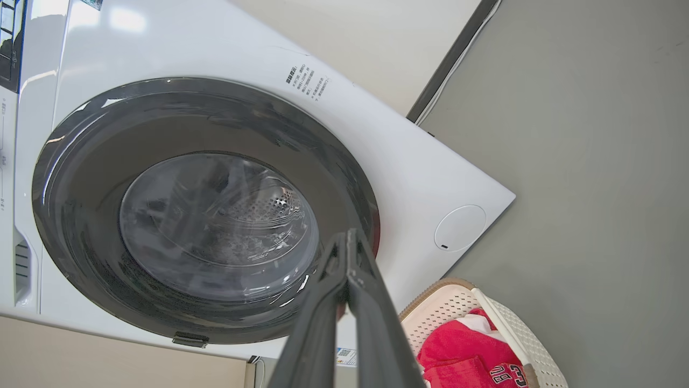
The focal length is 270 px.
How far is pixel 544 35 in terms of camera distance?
23.50 inches

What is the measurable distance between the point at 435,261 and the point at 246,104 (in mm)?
451

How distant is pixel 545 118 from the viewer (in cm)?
52.3

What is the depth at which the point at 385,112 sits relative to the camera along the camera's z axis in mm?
367

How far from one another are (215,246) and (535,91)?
0.74m

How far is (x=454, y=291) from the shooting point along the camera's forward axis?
42.6 centimetres

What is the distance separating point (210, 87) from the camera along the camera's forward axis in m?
0.28

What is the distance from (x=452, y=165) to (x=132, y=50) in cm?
45.9

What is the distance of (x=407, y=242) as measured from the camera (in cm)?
49.6

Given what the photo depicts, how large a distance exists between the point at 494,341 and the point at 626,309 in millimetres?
173

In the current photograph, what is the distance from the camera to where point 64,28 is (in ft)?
0.87

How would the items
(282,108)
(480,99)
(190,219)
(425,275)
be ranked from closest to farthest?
1. (282,108)
2. (190,219)
3. (425,275)
4. (480,99)

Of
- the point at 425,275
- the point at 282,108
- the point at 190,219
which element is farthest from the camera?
the point at 425,275

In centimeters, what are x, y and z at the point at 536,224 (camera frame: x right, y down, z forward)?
(34.6, 5.2, 46.3)

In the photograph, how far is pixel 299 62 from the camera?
323 mm

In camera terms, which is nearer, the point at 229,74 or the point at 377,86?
the point at 229,74

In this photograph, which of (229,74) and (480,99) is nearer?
(229,74)

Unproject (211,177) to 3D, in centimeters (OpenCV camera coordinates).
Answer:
(-19.9, -2.7, 39.2)

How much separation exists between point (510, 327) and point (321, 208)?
292mm

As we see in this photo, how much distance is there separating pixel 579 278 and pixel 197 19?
2.023 ft

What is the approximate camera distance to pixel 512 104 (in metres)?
0.61

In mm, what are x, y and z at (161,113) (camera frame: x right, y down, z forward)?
(-204, -92, 287)
